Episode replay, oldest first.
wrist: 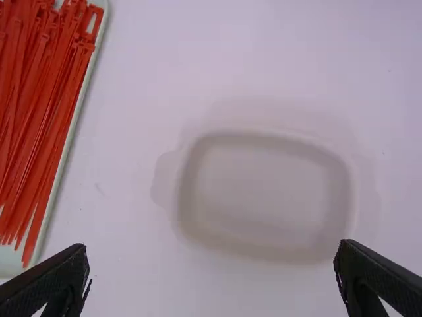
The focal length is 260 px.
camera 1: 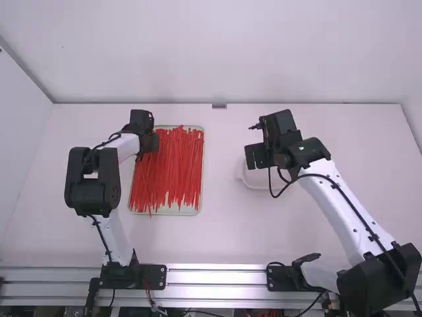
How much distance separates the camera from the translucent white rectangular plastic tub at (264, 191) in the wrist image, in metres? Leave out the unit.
0.310
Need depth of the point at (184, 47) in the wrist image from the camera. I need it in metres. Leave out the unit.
0.335
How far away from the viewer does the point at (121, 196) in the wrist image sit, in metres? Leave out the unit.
0.315
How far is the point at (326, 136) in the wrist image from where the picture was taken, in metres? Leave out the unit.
0.319
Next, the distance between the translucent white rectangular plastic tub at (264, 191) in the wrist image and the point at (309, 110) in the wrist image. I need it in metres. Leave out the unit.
0.117
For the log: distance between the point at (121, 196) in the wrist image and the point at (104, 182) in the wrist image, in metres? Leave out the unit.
0.028
